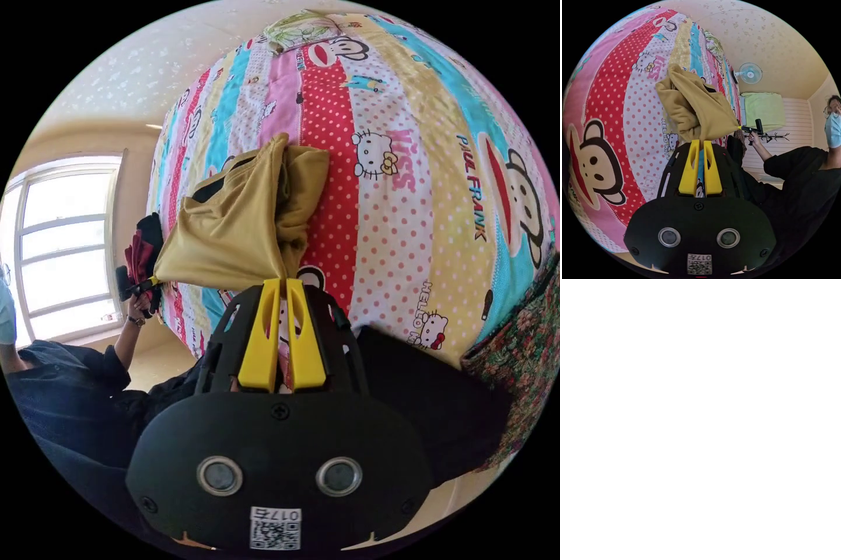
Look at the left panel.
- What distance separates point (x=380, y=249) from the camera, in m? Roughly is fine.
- 0.21 meters
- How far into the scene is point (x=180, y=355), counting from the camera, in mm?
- 1625 millimeters
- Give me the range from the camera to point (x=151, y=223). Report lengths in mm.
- 721 millimeters
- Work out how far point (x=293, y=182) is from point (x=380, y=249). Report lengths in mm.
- 166 millimeters
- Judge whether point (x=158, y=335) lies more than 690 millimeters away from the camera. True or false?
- True
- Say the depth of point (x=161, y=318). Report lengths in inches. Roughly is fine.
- 38 inches
